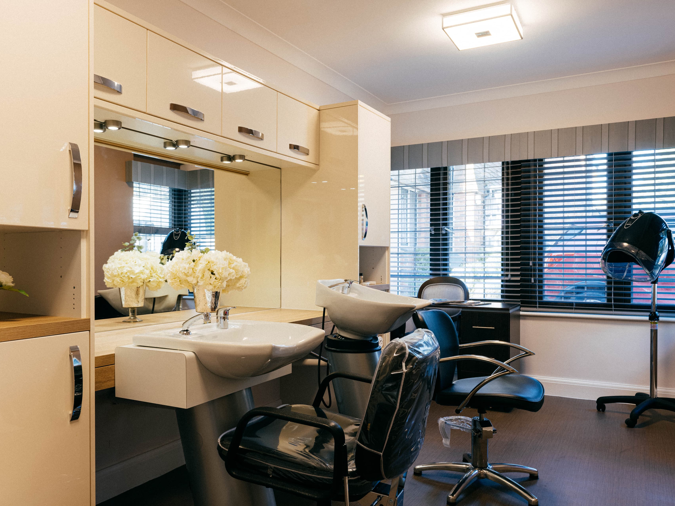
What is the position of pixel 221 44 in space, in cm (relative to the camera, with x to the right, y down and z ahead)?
(-70, -126, 301)

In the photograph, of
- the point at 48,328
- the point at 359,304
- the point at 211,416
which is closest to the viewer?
the point at 48,328

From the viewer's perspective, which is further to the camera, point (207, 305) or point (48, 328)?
point (207, 305)

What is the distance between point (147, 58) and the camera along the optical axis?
2.06 meters

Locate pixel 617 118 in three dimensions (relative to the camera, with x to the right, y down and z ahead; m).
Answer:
(2.27, -1.09, 4.04)

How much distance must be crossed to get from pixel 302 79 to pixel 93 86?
2372 millimetres

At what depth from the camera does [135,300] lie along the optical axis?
2331mm

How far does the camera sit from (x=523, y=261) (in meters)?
4.38

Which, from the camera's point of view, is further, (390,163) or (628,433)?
(390,163)

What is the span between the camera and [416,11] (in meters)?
3.03

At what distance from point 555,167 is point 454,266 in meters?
1.22

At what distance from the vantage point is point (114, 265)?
2.24m

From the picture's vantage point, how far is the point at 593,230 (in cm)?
415

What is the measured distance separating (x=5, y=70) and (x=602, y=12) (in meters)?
3.18

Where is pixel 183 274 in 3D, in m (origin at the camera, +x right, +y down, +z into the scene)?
(-0.65, 0.09, 2.10)

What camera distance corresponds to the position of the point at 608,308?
4113 millimetres

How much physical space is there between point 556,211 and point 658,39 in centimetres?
144

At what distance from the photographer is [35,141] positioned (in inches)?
55.0

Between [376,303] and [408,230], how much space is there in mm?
2710

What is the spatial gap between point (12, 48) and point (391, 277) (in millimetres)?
3997

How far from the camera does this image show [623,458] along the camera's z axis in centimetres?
283

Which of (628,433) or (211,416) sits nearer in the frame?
(211,416)

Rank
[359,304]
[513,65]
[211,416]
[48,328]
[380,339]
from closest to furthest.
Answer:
[48,328]
[211,416]
[359,304]
[380,339]
[513,65]
